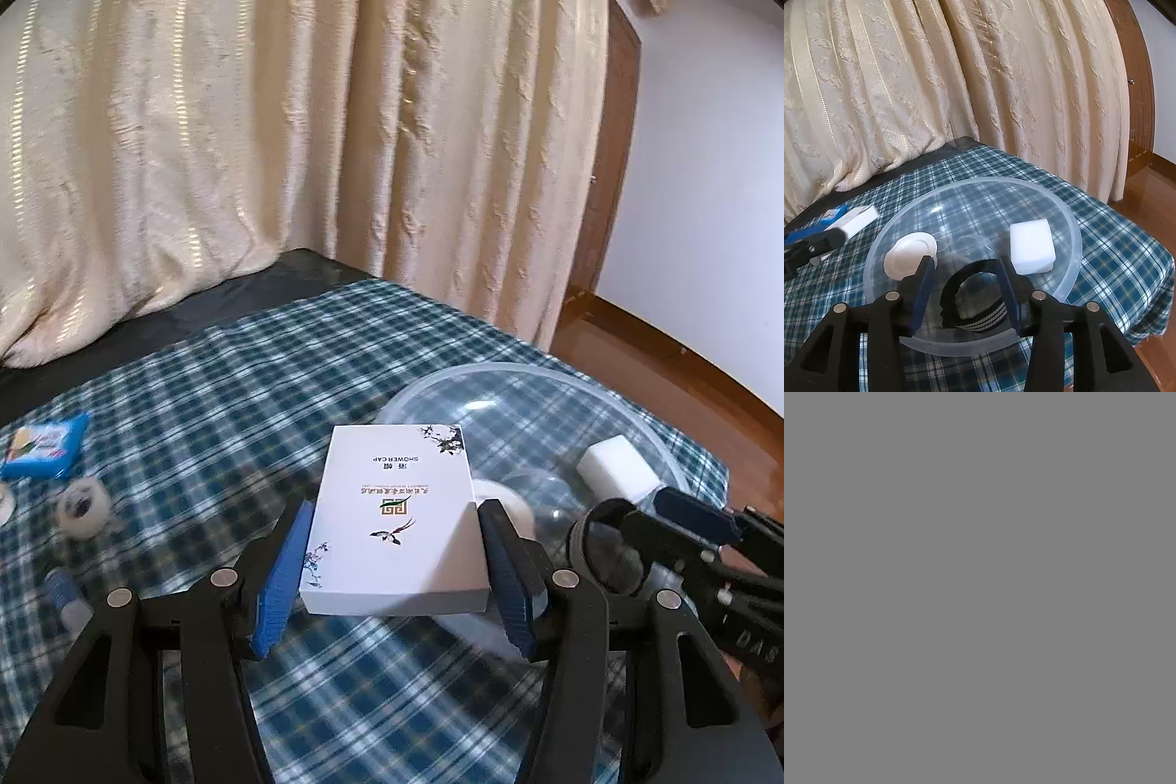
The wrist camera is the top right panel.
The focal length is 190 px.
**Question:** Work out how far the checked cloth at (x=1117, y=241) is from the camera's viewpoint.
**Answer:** 6.2 inches

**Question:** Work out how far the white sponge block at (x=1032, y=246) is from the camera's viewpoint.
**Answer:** 6.2 inches

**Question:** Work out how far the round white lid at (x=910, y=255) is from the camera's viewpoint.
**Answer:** 7.2 inches

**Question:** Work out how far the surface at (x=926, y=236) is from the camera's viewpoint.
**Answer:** 7.9 inches

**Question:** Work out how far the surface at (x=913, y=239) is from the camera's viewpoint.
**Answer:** 8.0 inches

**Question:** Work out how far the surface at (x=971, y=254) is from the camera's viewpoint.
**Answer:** 7.8 inches

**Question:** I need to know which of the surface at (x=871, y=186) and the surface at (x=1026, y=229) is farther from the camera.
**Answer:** the surface at (x=871, y=186)

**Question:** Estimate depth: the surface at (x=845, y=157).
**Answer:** 19.2 inches

